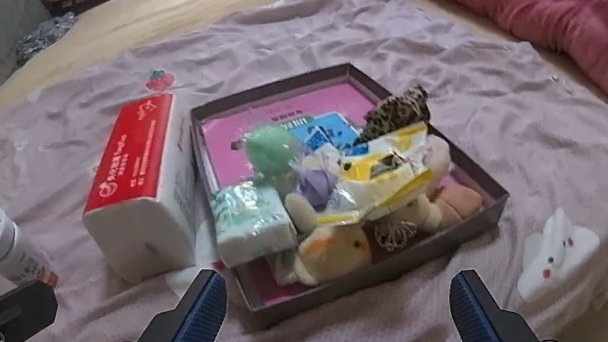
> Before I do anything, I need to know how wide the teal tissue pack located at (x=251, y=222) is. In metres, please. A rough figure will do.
0.05 m
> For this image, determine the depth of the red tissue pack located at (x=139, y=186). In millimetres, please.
Depth: 254 mm.
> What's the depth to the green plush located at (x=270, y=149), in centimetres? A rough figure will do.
It's about 29 cm away.
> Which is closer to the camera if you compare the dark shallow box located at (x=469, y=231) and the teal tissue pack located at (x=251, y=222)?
The teal tissue pack is nearer.
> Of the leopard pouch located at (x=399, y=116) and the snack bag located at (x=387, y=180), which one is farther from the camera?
The leopard pouch, by depth.
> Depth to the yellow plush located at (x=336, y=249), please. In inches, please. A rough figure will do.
Maybe 10 in.
